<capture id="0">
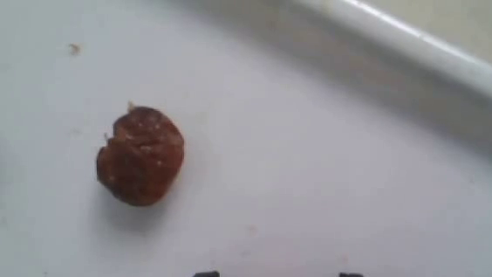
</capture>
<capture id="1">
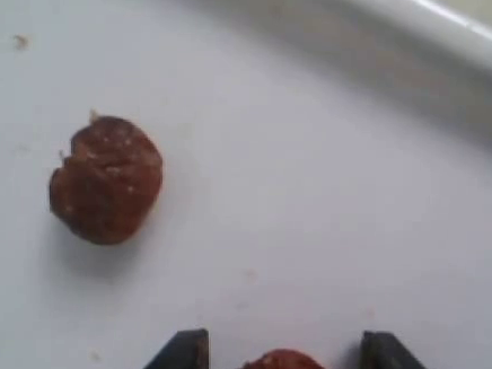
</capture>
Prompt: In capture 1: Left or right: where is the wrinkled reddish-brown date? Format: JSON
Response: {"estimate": "left"}

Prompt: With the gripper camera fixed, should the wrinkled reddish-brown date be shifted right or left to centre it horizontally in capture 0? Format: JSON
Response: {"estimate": "right"}

